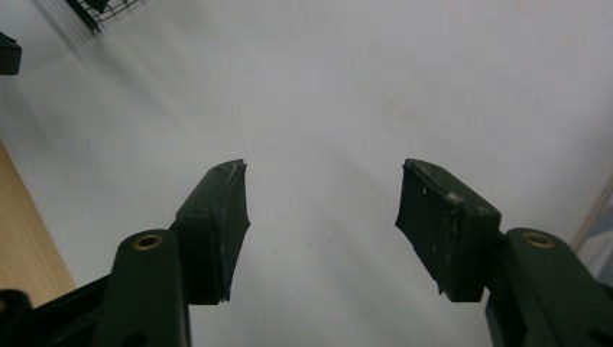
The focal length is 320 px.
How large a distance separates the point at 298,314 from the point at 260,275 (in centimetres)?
2.7

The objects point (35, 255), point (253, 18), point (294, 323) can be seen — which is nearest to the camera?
point (294, 323)

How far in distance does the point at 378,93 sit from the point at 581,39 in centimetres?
13.2

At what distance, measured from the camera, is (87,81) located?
243mm

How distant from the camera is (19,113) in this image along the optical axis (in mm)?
240

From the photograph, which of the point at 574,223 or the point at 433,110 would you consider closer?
the point at 574,223

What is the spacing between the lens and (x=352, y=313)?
150 mm

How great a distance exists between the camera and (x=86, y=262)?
18.1cm

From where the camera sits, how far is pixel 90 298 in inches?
2.51

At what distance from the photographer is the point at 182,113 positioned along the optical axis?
21.6 centimetres

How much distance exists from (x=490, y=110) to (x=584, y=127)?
0.05m

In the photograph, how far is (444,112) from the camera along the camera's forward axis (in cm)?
18.8

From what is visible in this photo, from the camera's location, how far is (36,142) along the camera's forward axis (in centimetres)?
22.5

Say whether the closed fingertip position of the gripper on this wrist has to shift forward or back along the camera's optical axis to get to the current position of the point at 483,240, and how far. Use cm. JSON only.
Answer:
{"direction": "back", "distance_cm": 4.1}

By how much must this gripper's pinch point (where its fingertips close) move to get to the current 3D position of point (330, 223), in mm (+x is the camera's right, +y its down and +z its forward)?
(4, 21, 57)

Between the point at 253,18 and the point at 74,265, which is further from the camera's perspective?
the point at 253,18

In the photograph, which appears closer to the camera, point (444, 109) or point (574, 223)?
point (574, 223)

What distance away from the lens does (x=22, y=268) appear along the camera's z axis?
0.652 ft

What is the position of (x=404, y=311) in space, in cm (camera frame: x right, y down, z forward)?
(4.6, 6.5, 14.7)

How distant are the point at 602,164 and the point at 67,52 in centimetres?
38.2

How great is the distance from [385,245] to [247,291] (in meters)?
0.07

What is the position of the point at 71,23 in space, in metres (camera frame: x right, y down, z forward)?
(-0.208, -0.132, 0.276)

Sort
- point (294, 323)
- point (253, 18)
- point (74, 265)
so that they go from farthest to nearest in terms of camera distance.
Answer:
1. point (253, 18)
2. point (74, 265)
3. point (294, 323)

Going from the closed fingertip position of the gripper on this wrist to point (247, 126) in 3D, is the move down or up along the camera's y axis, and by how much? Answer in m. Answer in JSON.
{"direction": "up", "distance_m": 0.037}

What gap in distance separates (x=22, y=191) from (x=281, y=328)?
0.21m

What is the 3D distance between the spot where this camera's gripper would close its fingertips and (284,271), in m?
0.07

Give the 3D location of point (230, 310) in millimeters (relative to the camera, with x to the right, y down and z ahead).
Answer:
(-38, 69, 158)
